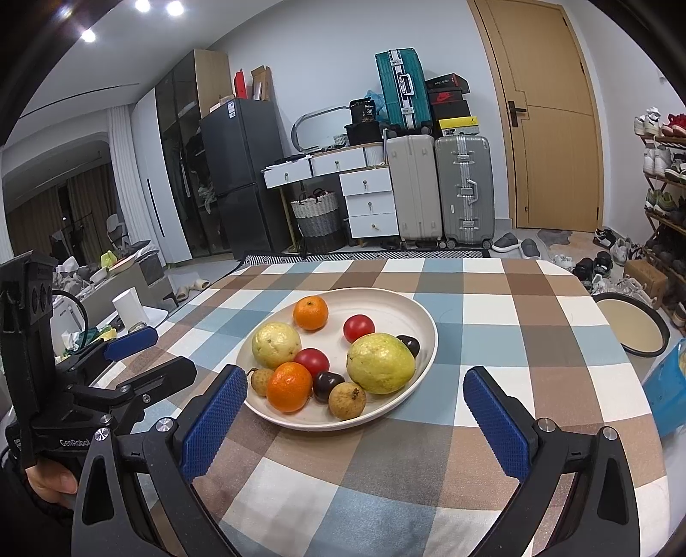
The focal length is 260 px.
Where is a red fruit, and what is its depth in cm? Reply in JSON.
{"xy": [358, 325], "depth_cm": 25.6}
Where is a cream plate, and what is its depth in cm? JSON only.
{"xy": [394, 314], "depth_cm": 29.6}
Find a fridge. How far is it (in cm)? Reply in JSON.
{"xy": [241, 140], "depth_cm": 186.7}
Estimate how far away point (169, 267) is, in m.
3.361
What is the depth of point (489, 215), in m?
1.570
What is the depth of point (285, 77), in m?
1.893
